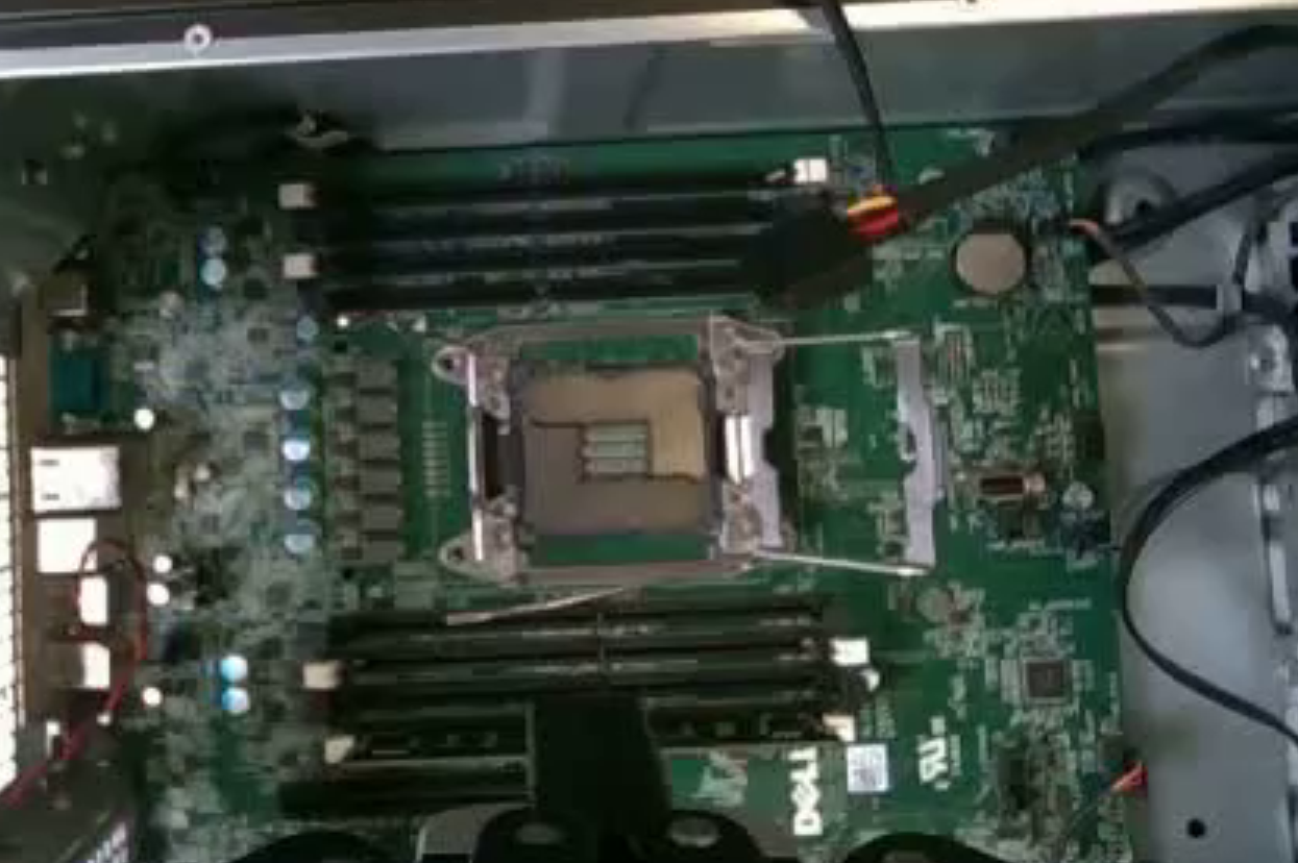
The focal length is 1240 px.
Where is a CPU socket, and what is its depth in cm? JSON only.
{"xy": [617, 470], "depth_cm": 35.9}
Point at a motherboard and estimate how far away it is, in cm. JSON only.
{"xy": [467, 423], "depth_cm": 36.2}
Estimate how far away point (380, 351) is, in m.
0.36
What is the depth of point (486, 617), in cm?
35.7
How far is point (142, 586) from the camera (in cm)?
35.7
